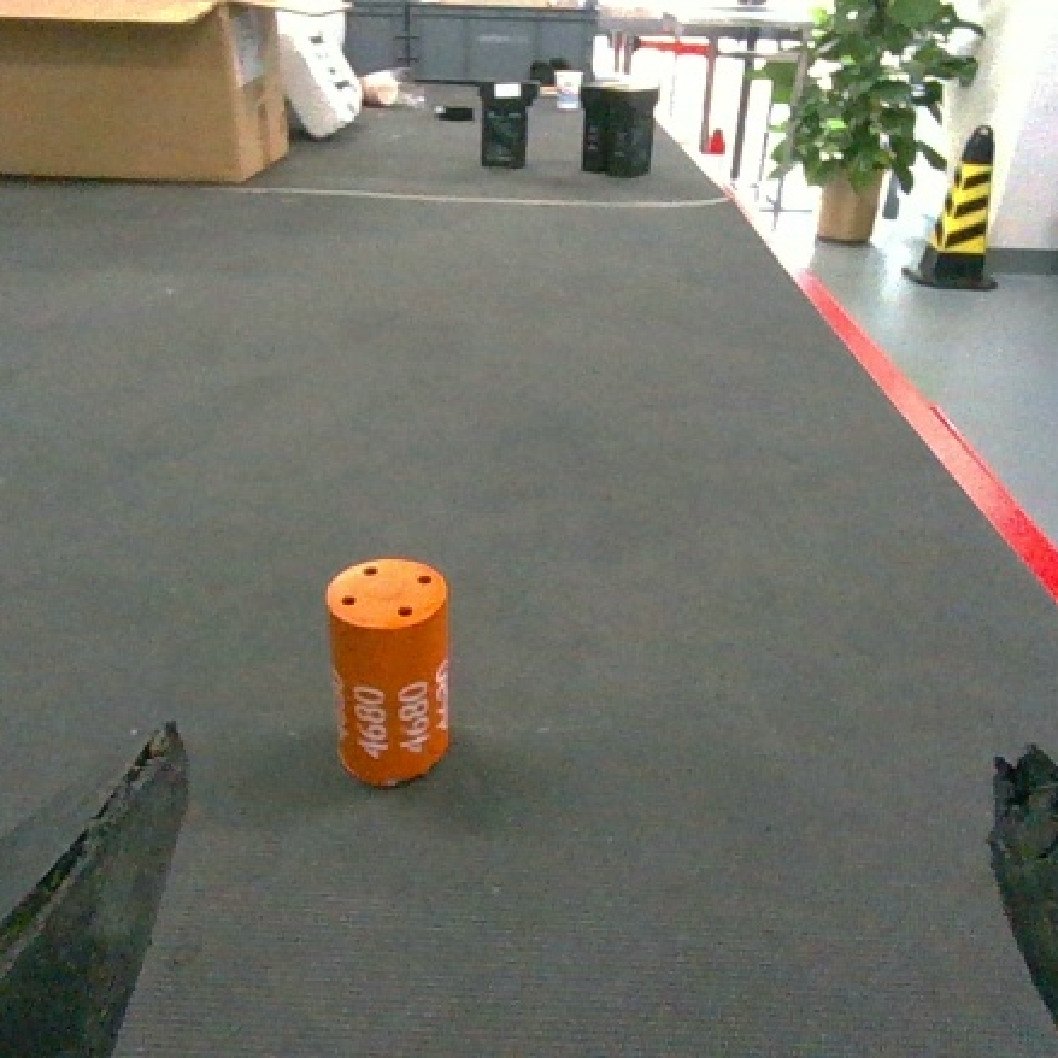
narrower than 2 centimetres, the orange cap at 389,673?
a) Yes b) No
b)
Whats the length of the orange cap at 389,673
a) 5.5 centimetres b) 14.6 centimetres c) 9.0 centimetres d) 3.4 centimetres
c)
